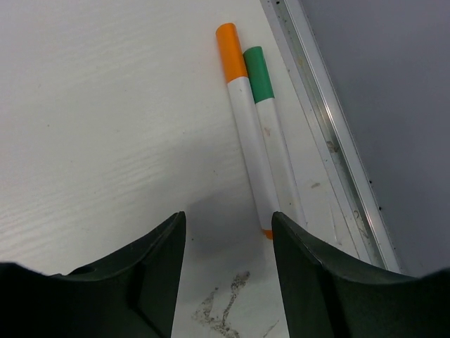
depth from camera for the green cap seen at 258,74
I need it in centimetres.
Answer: 15.6 centimetres
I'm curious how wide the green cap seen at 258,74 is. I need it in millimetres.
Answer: 12 millimetres
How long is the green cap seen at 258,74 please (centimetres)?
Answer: 3.0 centimetres
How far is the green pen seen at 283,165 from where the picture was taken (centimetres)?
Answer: 16.2 centimetres
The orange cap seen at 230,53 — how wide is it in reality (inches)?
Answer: 0.5 inches
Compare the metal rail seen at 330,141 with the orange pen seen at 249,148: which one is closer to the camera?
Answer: the orange pen
